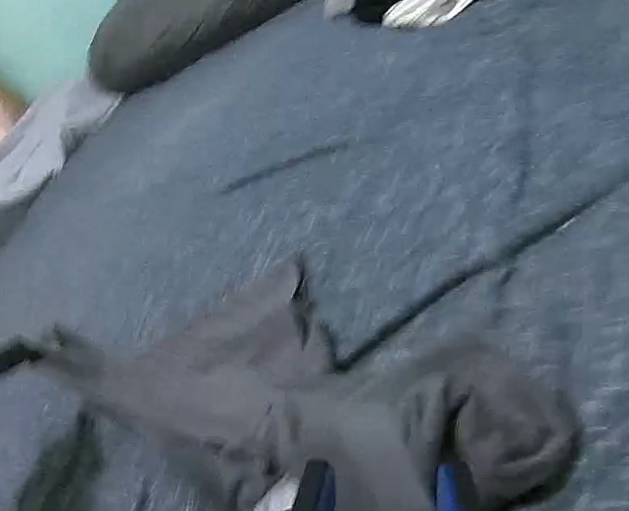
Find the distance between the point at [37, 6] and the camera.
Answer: ~141.1 centimeters
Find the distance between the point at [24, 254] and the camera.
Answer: ~80.9 centimeters
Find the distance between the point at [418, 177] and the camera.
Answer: ~31.3 centimeters
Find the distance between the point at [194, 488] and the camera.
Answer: ~24.6 centimeters
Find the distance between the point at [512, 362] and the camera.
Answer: ~18.9 centimeters
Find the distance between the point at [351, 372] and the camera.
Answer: ~23.9 centimeters
